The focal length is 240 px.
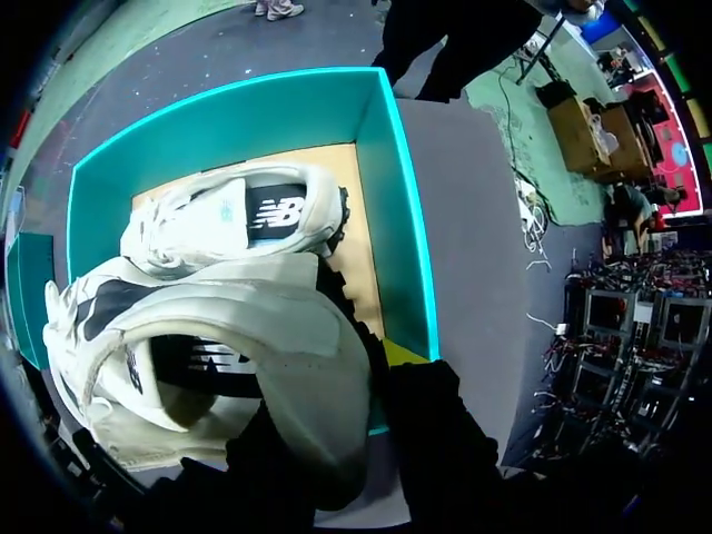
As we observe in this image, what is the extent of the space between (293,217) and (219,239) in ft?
0.262

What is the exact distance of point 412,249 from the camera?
17.1 cm

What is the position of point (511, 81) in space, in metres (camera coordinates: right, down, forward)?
(1.349, -1.568, 1.354)

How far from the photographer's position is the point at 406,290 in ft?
0.641

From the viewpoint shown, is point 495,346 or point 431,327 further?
point 495,346

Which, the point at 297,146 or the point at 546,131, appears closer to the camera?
the point at 297,146

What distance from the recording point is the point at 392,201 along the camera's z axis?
0.195 metres

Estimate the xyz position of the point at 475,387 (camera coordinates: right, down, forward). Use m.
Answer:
(0.201, 0.231, 0.332)

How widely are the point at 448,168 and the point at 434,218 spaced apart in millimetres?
84

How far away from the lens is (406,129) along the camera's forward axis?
308 mm

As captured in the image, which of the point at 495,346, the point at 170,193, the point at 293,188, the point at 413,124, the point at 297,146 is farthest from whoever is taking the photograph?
the point at 495,346

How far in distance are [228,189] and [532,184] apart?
71.91 inches

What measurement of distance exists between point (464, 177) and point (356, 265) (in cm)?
21.4

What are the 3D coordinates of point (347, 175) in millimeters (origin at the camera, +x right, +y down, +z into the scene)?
(-17, -102, 287)

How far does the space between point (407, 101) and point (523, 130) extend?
175.4cm

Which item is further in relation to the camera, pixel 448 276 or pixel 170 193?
pixel 448 276

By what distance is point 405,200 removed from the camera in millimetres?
167

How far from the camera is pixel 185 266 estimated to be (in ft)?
0.555

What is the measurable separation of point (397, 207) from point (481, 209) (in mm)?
218

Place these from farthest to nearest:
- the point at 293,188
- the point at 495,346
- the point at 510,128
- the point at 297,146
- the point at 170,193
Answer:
the point at 510,128, the point at 495,346, the point at 297,146, the point at 293,188, the point at 170,193

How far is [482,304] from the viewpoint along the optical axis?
330 mm

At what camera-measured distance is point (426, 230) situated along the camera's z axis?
12.32 inches

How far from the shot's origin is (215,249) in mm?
176
